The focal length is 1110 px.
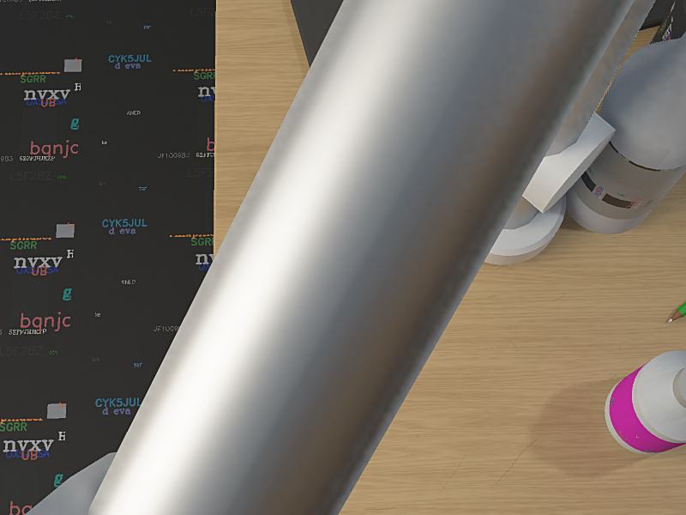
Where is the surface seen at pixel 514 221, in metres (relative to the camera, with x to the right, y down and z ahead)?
(0.128, -0.027, 0.829)

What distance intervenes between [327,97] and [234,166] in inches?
26.78

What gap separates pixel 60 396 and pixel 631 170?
99.5 centimetres

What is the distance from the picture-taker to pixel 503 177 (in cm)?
22.8

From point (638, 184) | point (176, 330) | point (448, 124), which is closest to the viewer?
point (448, 124)

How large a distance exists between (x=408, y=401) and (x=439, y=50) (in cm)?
65.2

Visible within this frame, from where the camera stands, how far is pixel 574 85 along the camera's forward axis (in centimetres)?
22.8

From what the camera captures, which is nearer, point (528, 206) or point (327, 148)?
point (327, 148)

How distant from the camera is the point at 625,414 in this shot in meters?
0.789

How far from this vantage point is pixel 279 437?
238 mm

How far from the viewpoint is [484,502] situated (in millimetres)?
829

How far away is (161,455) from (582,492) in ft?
2.092

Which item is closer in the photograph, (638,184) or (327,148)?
(327,148)

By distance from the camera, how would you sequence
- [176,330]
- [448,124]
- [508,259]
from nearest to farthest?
1. [448,124]
2. [508,259]
3. [176,330]

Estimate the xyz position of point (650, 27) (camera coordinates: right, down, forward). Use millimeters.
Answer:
(258, -192, 931)

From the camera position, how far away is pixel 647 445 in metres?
0.798

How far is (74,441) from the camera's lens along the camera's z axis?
4.937 feet

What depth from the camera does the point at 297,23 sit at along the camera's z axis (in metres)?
0.929

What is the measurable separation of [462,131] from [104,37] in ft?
5.012

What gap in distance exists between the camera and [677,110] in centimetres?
68.1

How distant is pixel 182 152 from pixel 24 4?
343 mm

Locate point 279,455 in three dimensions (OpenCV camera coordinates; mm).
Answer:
(-14, 43, 240)
